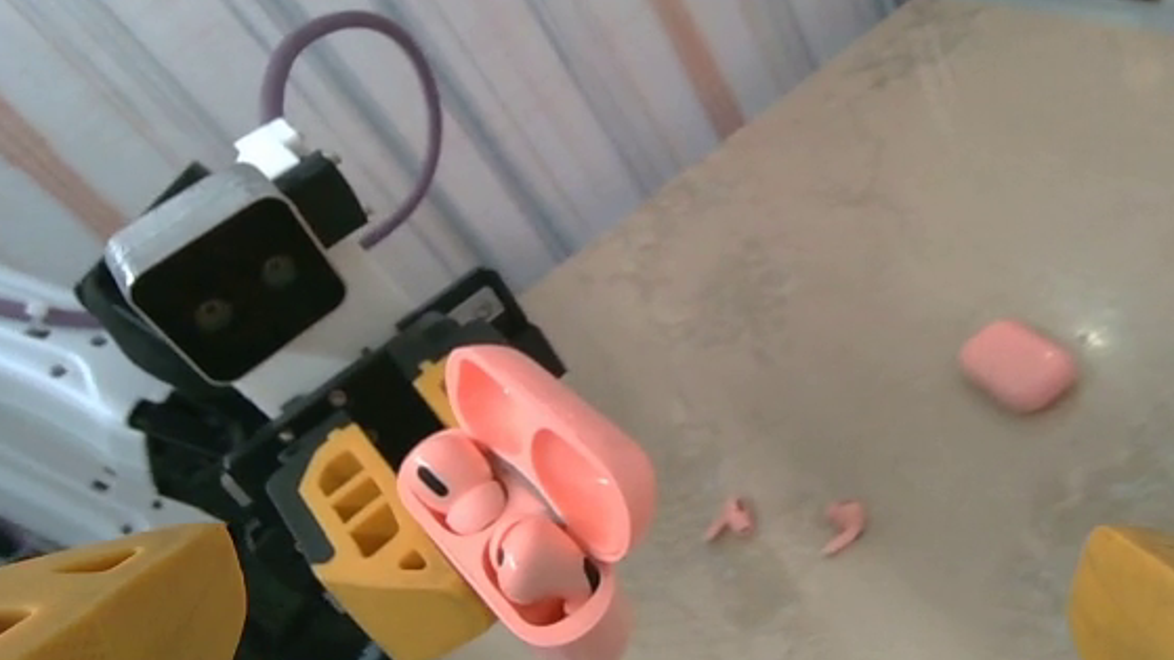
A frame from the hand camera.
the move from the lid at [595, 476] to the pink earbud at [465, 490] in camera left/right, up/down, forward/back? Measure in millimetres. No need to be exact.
28 left, then 7 down, then 15 forward
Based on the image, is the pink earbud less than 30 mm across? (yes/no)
yes
